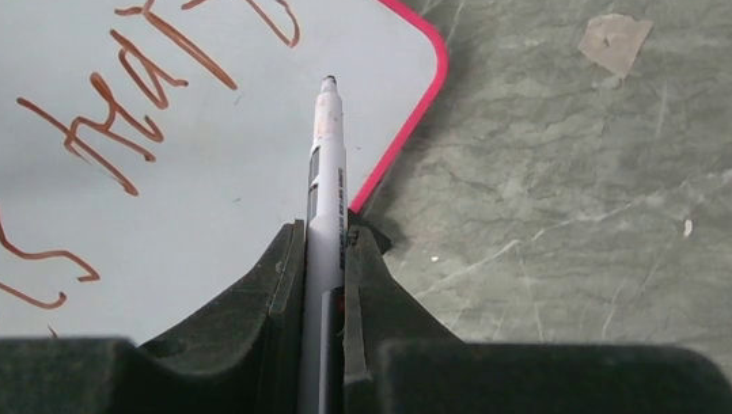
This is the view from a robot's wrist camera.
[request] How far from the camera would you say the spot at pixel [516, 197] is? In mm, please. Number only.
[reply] 326
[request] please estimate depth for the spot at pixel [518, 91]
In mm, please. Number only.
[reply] 330
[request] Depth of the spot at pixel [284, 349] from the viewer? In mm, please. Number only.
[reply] 91
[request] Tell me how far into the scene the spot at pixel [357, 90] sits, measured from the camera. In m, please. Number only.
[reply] 0.307
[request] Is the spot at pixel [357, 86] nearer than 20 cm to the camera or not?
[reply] Nope.
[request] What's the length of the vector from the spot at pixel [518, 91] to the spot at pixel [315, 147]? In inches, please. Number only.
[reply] 7.9
